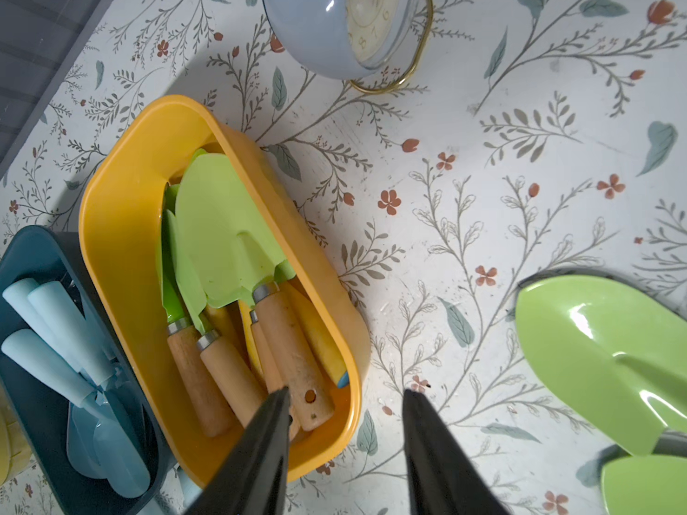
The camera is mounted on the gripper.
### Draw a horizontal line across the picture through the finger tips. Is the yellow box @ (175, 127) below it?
No.

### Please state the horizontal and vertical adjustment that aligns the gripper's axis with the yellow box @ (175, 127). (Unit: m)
0.132 m to the left, 0.048 m up.

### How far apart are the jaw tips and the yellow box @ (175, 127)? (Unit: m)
0.227 m.

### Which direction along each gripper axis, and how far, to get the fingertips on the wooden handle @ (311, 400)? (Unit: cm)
2.4 cm to the left, 8.3 cm down, 6.5 cm forward.

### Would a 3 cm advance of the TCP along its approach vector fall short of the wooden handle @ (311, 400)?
Yes.

